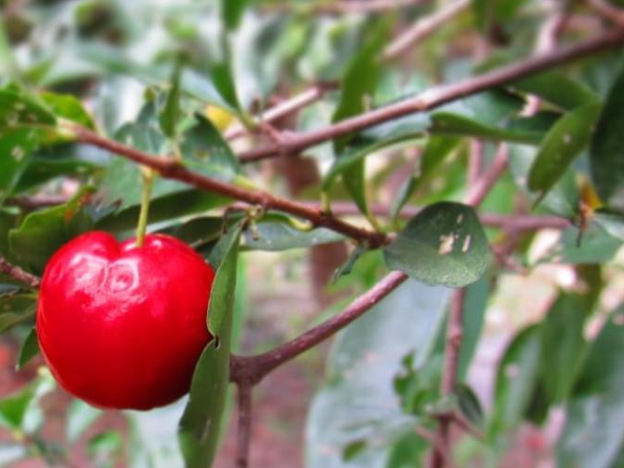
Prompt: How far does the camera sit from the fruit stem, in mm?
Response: Roughly 173 millimeters.

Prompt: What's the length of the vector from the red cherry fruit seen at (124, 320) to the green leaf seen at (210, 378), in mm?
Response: It's about 14 millimeters.

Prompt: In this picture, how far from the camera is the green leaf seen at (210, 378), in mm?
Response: 152 millimeters, roughly.

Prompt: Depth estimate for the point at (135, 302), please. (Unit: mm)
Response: I'd estimate 161 millimeters.

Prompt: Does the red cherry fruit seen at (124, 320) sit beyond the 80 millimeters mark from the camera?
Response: yes

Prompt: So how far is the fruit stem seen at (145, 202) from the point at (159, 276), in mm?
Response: I get 14 millimeters.

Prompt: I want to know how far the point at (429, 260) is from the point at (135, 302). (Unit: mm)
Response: Roughly 40 millimeters.

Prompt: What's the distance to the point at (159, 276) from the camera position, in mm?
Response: Approximately 163 millimeters.

